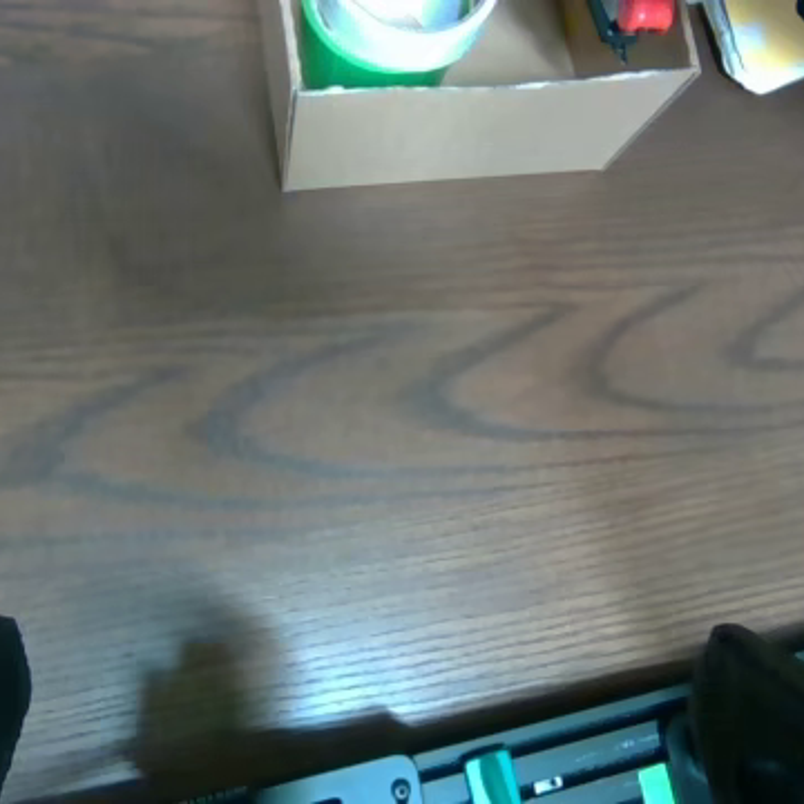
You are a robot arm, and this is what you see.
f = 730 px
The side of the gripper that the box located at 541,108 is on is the right.
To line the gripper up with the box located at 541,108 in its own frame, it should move 8.6 centimetres to the right and 4.7 centimetres up.
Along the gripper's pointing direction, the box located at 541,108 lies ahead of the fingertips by 29.4 centimetres.
